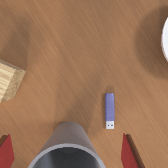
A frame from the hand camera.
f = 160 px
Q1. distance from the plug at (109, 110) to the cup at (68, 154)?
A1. approx. 0.089 metres

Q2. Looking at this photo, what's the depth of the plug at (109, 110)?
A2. approx. 0.235 metres

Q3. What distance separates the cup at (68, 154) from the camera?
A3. approx. 0.233 metres

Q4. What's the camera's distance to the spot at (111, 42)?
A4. approx. 0.238 metres

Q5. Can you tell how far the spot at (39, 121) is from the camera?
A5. approx. 0.235 metres

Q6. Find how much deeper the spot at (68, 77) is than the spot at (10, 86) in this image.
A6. approx. 0.039 metres

